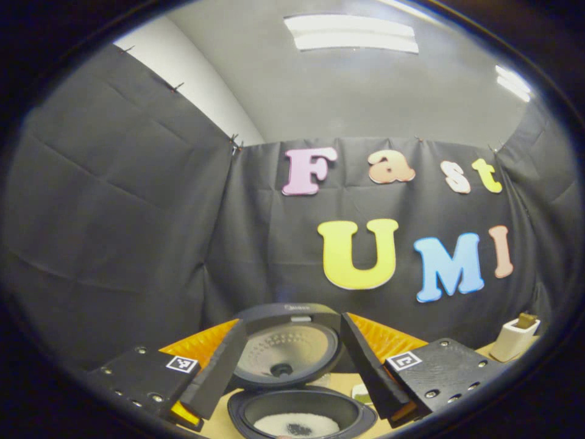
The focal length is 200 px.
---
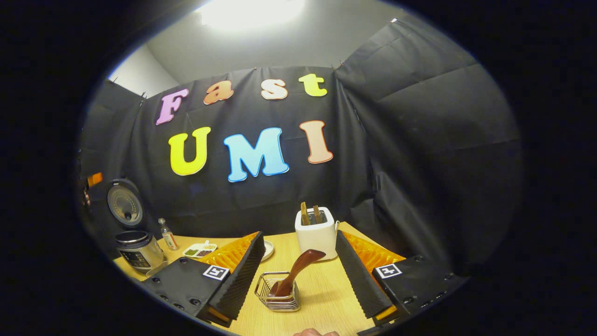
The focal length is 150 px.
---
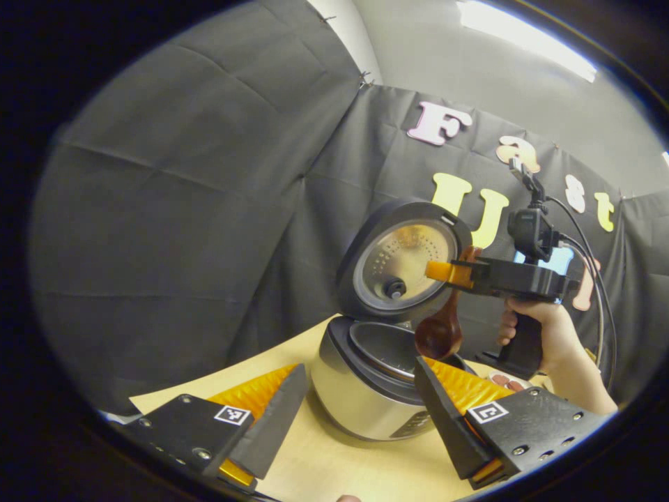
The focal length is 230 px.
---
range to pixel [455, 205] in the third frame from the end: 72.2cm
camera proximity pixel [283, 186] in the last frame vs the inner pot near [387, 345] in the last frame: the inner pot near [387, 345] in the last frame
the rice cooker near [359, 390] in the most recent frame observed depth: 21.8cm
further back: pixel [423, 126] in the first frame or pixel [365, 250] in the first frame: pixel [423, 126] in the first frame
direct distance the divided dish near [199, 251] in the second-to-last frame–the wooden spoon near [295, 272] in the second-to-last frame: 59.2cm
